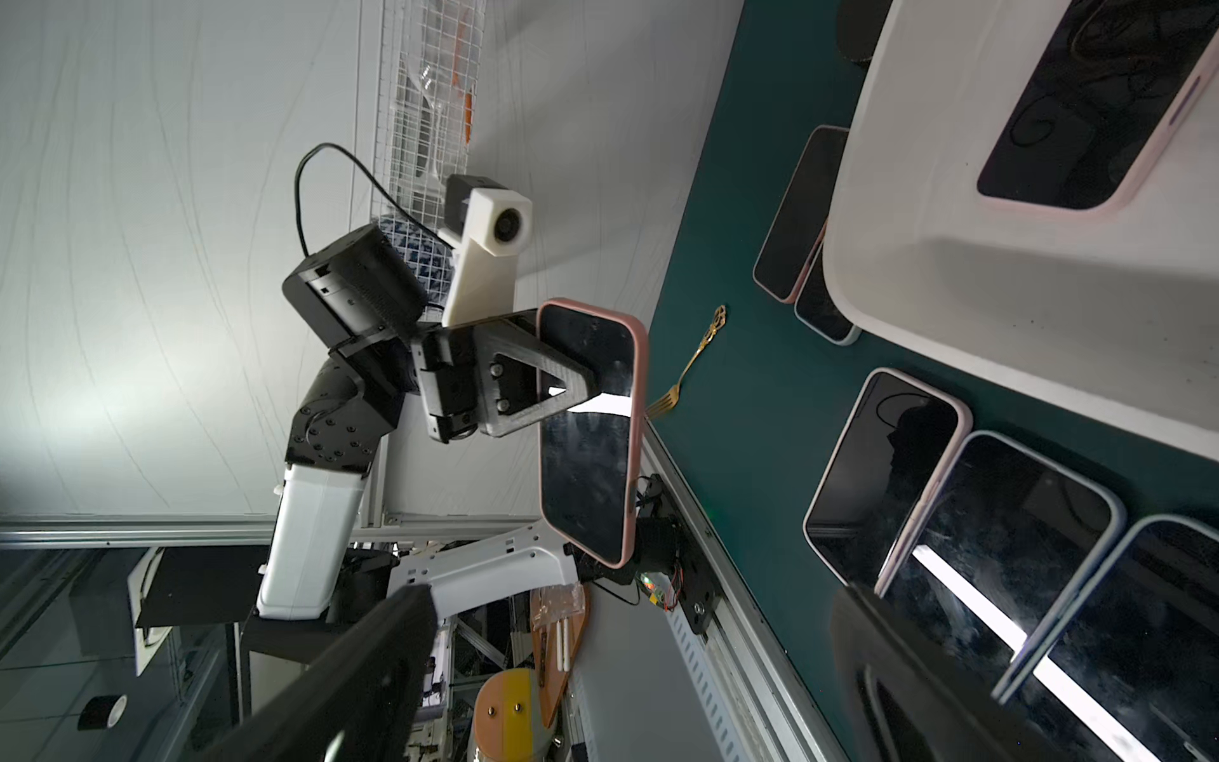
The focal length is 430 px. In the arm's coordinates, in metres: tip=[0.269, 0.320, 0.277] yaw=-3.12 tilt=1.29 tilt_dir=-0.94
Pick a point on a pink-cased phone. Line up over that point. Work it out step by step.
Pink-cased phone: pixel (586, 435)
Spot straight below the gripper: (1127, 606)
Offset right in the picture ≈ -0.115 m
Offset up in the picture ≈ 0.078 m
Picture right, in the arm's axes = (cos(yaw), sin(yaw)) = (cos(-3.12), sin(-3.12)) = (-1.000, -0.022)
Picture up, in the arm's axes = (-sin(yaw), cos(yaw)) = (0.022, -1.000)
Move = offset right × picture right + offset up × picture up = -0.115 × (-1.000, -0.022) + 0.078 × (0.022, -1.000) = (0.117, -0.075) m
Target = tip + move = (0.269, 0.320) + (0.117, -0.075) = (0.386, 0.245) m
Distance to move = √(0.117² + (-0.075)²) = 0.139 m
Lined up already (within 0.02 m)? 0.139 ≥ 0.02, so no
